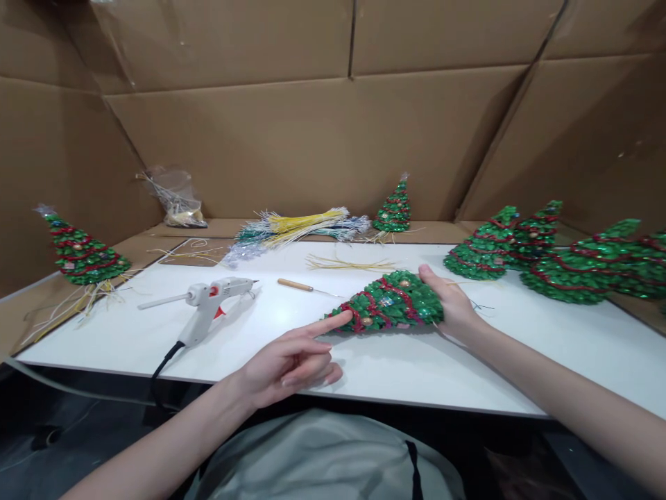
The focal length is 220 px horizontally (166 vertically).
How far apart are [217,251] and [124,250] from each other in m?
0.24

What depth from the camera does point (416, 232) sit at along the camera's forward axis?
636mm

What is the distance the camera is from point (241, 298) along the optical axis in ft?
1.20

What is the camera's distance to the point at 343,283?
412 millimetres

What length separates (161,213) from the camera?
0.65 meters

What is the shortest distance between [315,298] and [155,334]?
26.1 centimetres

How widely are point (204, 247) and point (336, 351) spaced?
0.44 meters

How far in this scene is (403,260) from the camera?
1.631ft

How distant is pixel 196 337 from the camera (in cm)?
27.2

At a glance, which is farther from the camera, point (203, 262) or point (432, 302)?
point (203, 262)

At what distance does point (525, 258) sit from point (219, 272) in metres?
0.61

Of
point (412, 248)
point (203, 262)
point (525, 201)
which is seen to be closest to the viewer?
point (203, 262)

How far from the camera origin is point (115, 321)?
0.30 meters

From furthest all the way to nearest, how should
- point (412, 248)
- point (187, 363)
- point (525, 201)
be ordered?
point (525, 201) → point (412, 248) → point (187, 363)

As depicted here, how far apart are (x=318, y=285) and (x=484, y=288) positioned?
0.30m

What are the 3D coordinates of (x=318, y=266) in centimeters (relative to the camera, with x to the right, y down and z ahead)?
(-3.4, 4.6, 46.5)

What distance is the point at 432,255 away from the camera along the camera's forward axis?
526 millimetres

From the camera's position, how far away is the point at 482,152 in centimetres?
57.6

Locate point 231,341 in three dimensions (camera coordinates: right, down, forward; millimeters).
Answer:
(-141, 169, 288)

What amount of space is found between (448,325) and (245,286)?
11.29 inches

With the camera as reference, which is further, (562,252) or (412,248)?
(412,248)

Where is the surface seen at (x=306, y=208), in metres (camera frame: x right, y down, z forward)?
(-0.114, -0.228, 0.892)
